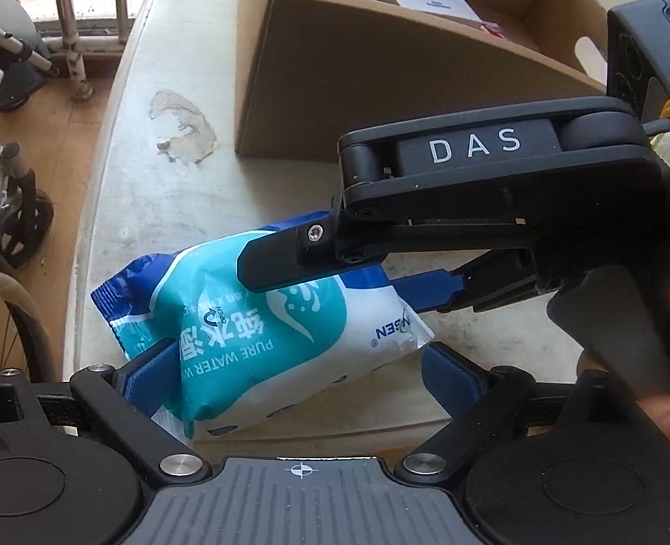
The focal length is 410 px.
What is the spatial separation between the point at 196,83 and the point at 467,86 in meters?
0.16

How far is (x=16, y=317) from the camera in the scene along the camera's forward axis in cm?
42.8

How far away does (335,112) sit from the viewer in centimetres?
19.2

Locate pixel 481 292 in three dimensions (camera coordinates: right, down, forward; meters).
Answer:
(0.061, 0.008, 0.163)

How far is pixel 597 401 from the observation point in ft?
0.27

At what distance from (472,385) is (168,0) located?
1.075 feet

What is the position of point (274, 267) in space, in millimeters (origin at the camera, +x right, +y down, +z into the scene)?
(-18, -2, 123)

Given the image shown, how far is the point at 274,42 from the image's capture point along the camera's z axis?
0.14 m

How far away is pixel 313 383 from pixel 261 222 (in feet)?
0.32

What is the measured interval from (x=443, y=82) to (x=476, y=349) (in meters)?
0.14

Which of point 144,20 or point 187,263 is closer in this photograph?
point 187,263

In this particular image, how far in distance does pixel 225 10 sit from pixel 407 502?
1.067 feet

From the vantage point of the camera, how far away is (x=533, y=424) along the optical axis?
0.09 metres

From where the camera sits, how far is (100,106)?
768 mm

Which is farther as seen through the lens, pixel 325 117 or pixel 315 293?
pixel 325 117

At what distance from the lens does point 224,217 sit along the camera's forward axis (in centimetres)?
20.1

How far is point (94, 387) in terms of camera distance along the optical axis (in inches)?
3.25

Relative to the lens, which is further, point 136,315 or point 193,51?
point 193,51

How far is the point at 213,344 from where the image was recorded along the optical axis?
12.8 centimetres

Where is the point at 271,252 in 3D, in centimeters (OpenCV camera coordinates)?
(-1.9, -0.6, 12.4)

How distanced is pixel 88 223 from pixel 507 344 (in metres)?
0.24
